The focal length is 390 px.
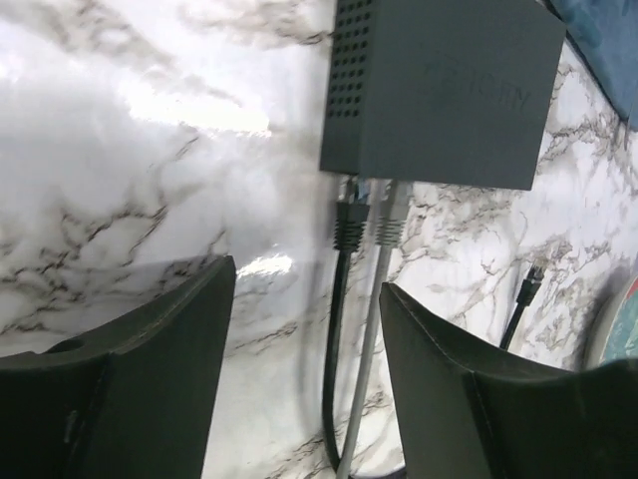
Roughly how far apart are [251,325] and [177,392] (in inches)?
2.94

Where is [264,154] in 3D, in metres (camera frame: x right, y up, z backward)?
(-0.022, 0.035, -0.152)

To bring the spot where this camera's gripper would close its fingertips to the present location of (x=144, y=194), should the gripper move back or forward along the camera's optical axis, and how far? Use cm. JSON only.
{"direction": "back", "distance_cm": 2.1}

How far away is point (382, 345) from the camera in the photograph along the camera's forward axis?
0.755ft

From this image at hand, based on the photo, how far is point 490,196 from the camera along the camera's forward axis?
0.27 meters

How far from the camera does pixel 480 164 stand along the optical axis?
8.08 inches

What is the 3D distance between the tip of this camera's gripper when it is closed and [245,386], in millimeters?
57

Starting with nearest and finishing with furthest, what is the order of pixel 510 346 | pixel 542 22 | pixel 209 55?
pixel 209 55 → pixel 542 22 → pixel 510 346

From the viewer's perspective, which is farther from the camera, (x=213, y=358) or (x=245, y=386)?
(x=245, y=386)

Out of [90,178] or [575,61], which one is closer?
[90,178]

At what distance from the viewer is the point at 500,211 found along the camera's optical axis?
0.933 ft

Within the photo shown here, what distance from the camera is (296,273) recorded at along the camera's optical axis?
0.579 feet

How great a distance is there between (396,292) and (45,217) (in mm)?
109

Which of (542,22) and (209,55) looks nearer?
(209,55)

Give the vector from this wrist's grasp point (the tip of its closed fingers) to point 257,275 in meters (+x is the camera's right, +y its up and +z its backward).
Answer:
(-0.020, 0.006, -0.015)

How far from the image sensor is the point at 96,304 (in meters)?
0.13

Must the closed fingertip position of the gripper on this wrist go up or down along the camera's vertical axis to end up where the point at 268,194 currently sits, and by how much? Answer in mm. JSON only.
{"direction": "up", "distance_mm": 39}

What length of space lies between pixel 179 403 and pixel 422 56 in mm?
153

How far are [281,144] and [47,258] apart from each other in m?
0.09

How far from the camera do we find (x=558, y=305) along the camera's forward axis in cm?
41.4

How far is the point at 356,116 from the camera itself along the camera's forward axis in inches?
5.99

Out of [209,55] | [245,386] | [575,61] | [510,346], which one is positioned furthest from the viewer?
[510,346]

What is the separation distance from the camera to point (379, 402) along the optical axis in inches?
9.50

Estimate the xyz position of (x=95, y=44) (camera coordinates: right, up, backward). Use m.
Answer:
(-0.065, 0.057, -0.110)

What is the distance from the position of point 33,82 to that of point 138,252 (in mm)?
56

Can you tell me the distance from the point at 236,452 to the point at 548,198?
312 mm

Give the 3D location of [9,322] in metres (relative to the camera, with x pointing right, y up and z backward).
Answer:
(-0.091, -0.023, -0.113)
